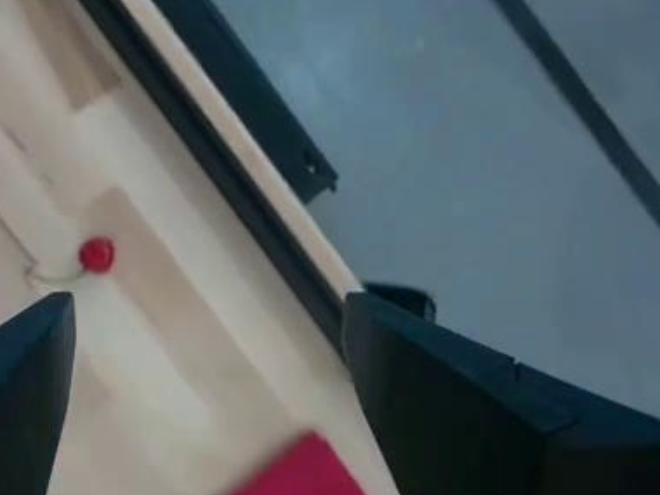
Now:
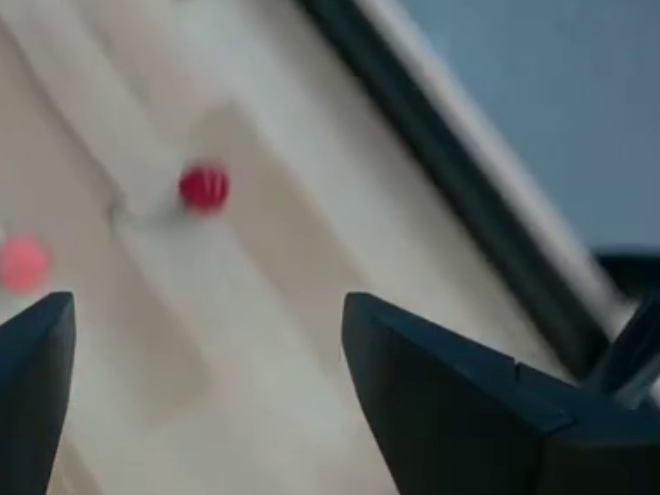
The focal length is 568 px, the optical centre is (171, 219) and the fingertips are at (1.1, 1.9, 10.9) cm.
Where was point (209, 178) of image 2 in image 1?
[100, 249]
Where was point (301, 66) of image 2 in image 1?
[167, 163]
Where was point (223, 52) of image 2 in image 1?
[109, 154]
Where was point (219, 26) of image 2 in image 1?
[107, 134]
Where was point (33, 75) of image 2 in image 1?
out of view
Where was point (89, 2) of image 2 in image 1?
[5, 114]
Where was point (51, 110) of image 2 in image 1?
out of view
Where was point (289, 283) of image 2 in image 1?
[163, 324]
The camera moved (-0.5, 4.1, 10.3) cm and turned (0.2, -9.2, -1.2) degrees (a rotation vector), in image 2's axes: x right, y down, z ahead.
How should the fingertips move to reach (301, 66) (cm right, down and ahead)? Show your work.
In image 1: (167, 163)
Lens distortion: small
Corrected for the turn = (167, 163) rotated by (-0.2, 9.2, 1.2) degrees = (260, 165)
Disparity in y = 165 - 66 = 99 px
Pixels from centre = 165 - 219 = -54 px
Depth = (focal length × move down - pixels from centre × move ahead) / disparity = (568 × 4.1 - (-54) × 10.3) / 99 = (2328.8 - (-556.2)) / 99 = 2885 / 99 = 29.1 cm
Right of the camera = (x - centre x) × depth / focal length = (301 - 171) × 29.1 / 568 = 6.7 cm
Down from the camera = (y - centre y) × depth / focal length = (66 - 219) × 29.1 / 568 = -7.8 cm
From the fingertips = (right, down, depth) - fingertips = (6.7, -7.8, 29.1) - (1.1, 1.9, 10.9) = (5.6, -9.7, 18.2) cm
Would the fingertips close on that exact spot? no
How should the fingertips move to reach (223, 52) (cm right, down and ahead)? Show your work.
In image 1: (109, 154)
Lens distortion: small
Corrected for the turn = (109, 154) rotated by (-0.2, 9.2, 1.2) degrees = (202, 156)
Disparity in y = 156 - 52 = 104 px
Pixels from centre = 156 - 219 = -63 px
Depth = (focal length × move down - pixels from centre × move ahead) / disparity = (568 × 4.1 - (-63) × 10.3) / 104 = (2328.8 - (-648.9)) / 104 = 2977.7 / 104 = 28.6 cm
Right of the camera = (x - centre x) × depth / focal length = (223 - 171) × 28.6 / 568 = 2.6 cm
Down from the camera = (y - centre y) × depth / focal length = (52 - 219) × 28.6 / 568 = -8.4 cm
From the fingertips = (right, down, depth) - fingertips = (2.6, -8.4, 28.6) - (1.1, 1.9, 10.9) = (1.5, -10.3, 17.7) cm
Would the fingertips close on that exact spot? no
